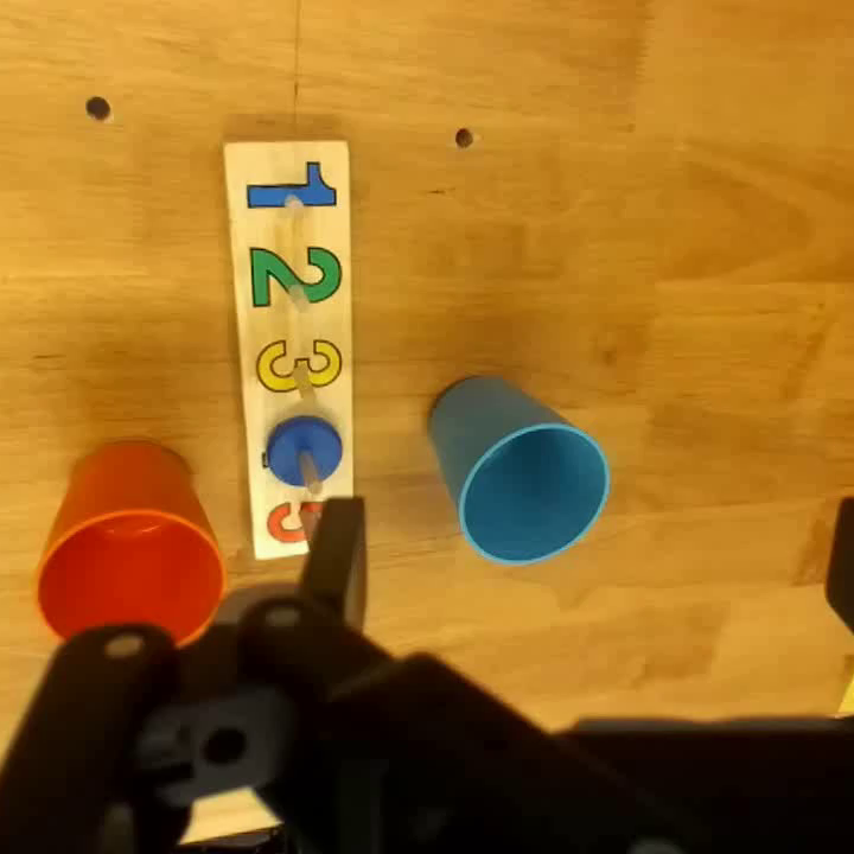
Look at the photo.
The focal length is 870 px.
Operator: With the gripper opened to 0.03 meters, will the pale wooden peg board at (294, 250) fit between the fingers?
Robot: no
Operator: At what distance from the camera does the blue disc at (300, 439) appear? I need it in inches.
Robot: 17.1 inches
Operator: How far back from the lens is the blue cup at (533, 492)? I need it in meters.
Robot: 0.462 meters
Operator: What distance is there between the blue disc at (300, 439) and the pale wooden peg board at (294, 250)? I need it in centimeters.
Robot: 9.3 centimeters
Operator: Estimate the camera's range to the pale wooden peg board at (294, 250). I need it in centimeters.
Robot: 40.1 centimeters
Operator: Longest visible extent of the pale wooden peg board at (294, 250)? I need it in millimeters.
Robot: 215 millimeters
